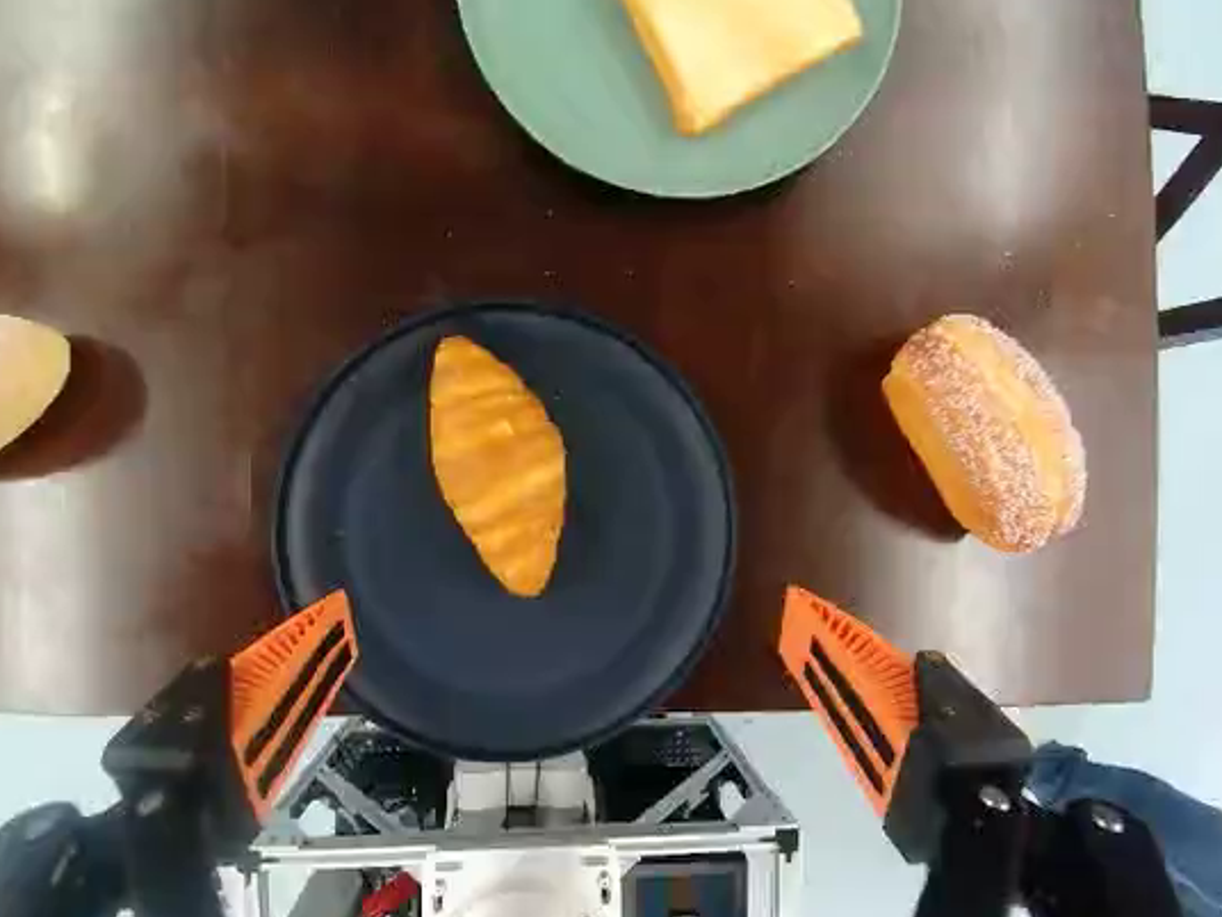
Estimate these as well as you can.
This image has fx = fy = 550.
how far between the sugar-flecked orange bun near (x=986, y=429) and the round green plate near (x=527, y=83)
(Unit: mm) 314 millimetres
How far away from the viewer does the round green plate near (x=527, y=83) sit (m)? 0.311 metres
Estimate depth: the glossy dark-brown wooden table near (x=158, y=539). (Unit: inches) 12.5 inches
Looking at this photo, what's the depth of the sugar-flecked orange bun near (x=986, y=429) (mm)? 278 millimetres
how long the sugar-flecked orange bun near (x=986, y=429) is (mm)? 134 millimetres
